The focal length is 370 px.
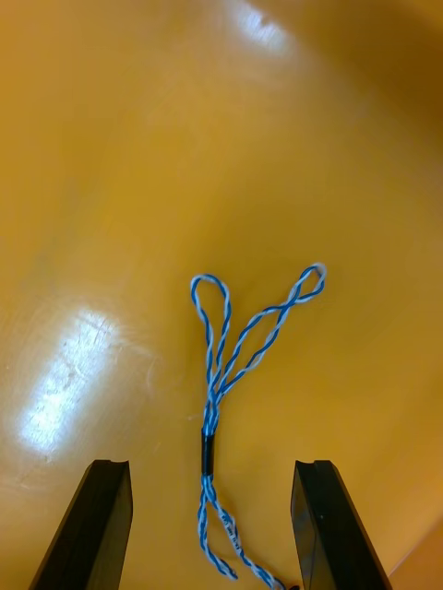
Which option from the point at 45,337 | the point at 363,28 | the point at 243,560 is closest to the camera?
the point at 363,28

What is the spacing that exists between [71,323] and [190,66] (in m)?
0.102

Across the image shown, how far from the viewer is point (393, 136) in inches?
4.94

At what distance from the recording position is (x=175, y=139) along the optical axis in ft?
0.413

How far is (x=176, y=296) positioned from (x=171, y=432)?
0.059 m

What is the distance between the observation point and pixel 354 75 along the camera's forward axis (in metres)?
0.121

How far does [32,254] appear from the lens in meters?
0.135

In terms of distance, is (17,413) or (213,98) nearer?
(213,98)

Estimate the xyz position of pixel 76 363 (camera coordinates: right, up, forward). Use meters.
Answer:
(-0.055, -0.028, 0.145)

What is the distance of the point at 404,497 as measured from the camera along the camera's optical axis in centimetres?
16.0

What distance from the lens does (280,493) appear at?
160mm

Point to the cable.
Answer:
[242, 355]

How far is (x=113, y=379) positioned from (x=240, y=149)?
0.329 feet

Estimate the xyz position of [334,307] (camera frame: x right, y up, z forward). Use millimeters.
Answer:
(46, -5, 140)

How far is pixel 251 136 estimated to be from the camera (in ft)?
0.412

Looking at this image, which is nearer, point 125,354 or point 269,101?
point 269,101

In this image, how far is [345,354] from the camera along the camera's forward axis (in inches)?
5.68

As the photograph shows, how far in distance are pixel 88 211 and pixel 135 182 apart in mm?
20
